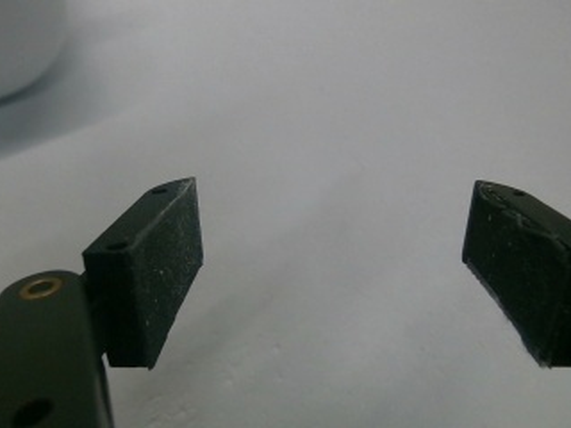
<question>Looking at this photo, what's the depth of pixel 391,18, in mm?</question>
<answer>247</answer>
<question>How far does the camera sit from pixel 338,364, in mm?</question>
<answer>143</answer>
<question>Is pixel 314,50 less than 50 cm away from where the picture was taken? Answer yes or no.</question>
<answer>yes</answer>
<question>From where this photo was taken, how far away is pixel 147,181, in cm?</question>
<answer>17</answer>
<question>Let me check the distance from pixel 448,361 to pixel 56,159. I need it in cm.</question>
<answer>18</answer>
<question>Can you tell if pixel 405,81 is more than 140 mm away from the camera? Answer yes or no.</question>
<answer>yes</answer>
